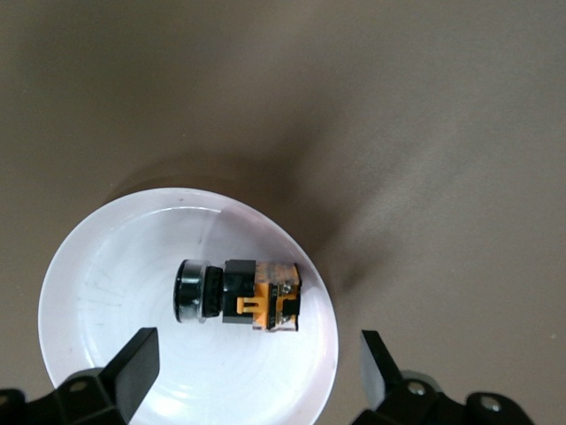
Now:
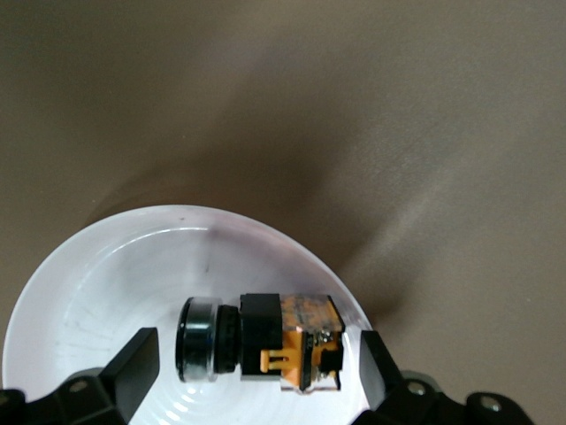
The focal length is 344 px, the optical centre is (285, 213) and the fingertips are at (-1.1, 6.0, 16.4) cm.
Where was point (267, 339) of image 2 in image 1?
[242, 289]
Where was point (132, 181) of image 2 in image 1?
[142, 169]
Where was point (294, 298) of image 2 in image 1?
[267, 264]
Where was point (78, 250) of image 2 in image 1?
[97, 224]
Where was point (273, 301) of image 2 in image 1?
[250, 265]
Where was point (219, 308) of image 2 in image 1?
[207, 268]
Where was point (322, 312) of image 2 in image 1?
[287, 272]
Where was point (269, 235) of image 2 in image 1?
[249, 214]
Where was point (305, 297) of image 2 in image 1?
[276, 263]
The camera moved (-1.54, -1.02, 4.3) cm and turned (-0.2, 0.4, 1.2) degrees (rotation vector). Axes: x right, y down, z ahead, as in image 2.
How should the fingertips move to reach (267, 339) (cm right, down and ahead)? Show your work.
Same point in image 1: (242, 289)
Lens distortion: small
Corrected for the turn = (242, 289) rotated by (0.2, -0.4, -1.2) degrees = (241, 289)
Shift in y = 289 - 339 = -50 px
Pixels from centre = 289 - 213 = 76 px
Depth = (focal length · move down - pixels from centre · move ahead) / shift = (344 · (-1.02) - 76 · 4.3) / (-50) = (-350.88 - 326.8) / (-50) = -677.68 / (-50) = 13.6 cm
Right of the camera = (x - centre x) · depth / focal length = (267 - 285) · 13.6 / 344 = -0.7 cm
Down from the camera = (y - centre y) · depth / focal length = (339 - 213) · 13.6 / 344 = 5.0 cm
Offset = (right, down, depth) - fingertips = (-0.7, 5.0, 13.6) - (-1.1, 6.0, 16.4) = (0.4, -1.0, -2.8) cm
Between the fingers? maybe
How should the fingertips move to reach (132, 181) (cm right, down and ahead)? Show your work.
Same point in image 1: (142, 169)
Lens distortion: small
Corrected for the turn = (142, 169) rotated by (0.2, -0.4, -1.2) degrees = (138, 171)
Shift in y = 171 - 181 = -10 px
Pixels from centre = 171 - 213 = -42 px
Depth = (focal length · move down - pixels from centre · move ahead) / shift = (344 · (-1.02) - (-42) · 4.3) / (-10) = (-350.88 - (-180.6)) / (-10) = -170.28 / (-10) = 17.0 cm
Right of the camera = (x - centre x) · depth / focal length = (132 - 285) · 17.0 / 344 = -7.6 cm
Down from the camera = (y - centre y) · depth / focal length = (181 - 213) · 17.0 / 344 = -1.6 cm
Offset = (right, down, depth) - fingertips = (-7.6, -1.6, 17.0) - (-1.1, 6.0, 16.4) = (-6.5, -7.6, 0.6) cm
Between the fingers? no
